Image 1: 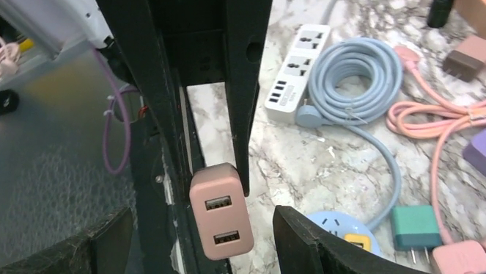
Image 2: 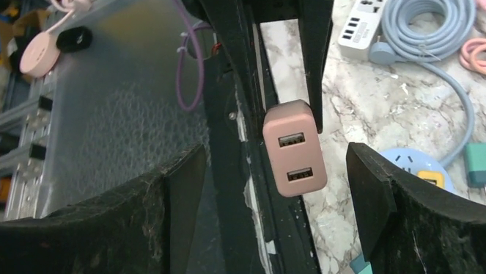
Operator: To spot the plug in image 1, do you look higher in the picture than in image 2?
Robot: No
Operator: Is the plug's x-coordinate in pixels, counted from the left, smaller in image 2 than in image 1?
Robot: No
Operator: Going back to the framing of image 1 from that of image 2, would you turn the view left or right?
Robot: Right
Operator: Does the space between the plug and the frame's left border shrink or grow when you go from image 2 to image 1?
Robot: Shrink
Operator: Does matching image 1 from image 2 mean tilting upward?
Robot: Yes
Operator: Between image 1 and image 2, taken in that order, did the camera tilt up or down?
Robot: Down
